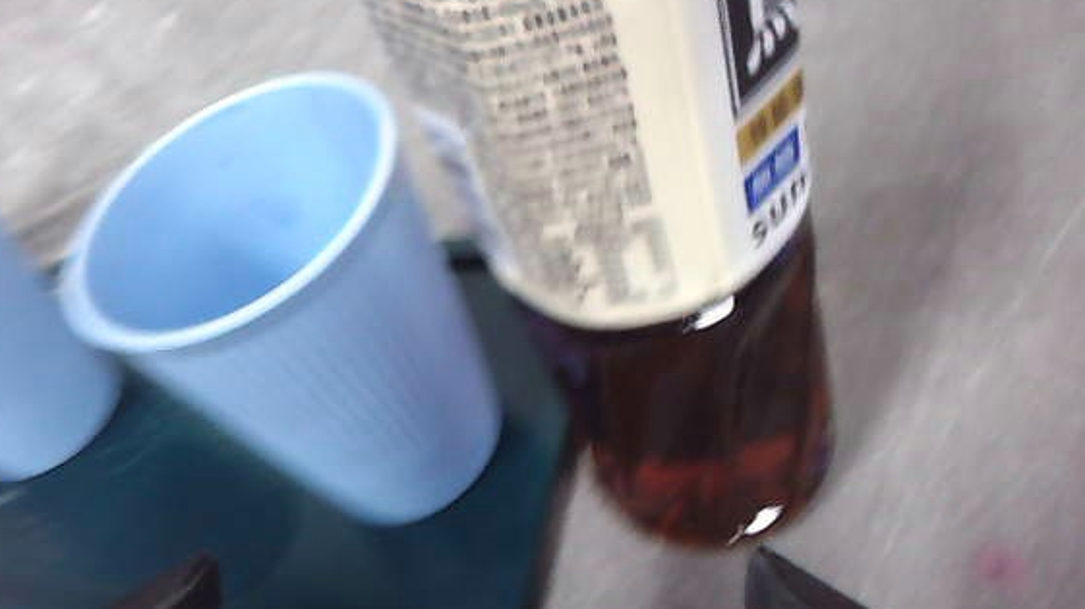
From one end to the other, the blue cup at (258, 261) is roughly 11.4 centimeters.
